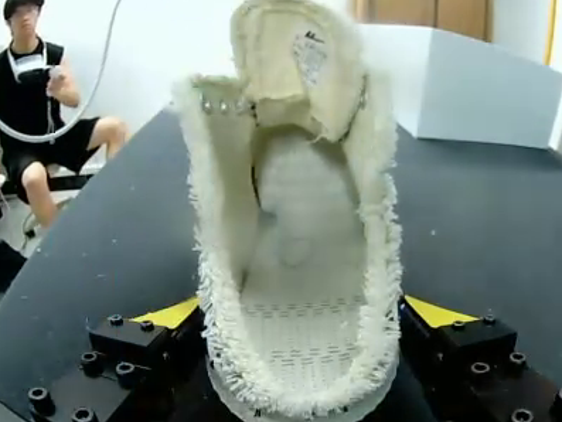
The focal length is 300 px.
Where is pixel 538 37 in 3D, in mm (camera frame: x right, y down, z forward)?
(1193, -811, 827)

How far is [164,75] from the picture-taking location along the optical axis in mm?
1368

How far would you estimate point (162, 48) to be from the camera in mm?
1285

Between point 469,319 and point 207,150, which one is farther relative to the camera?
point 207,150

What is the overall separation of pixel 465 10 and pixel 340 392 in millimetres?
1700

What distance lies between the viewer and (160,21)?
1.202 meters

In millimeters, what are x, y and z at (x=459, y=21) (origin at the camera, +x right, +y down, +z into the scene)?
(877, -950, 1085)

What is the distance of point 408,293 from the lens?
14.5 centimetres

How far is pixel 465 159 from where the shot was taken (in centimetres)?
29.5

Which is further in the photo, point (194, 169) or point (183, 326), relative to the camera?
point (194, 169)

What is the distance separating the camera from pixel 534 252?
16.1 cm

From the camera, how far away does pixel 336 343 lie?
111mm

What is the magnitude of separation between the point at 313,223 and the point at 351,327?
0.208 feet

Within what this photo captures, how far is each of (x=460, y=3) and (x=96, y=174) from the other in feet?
5.443

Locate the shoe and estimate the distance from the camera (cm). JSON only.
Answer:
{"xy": [297, 217], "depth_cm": 16.5}

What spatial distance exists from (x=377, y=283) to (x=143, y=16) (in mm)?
1650

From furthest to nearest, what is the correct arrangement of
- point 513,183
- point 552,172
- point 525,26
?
point 525,26 > point 552,172 > point 513,183

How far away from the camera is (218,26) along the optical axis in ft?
4.066
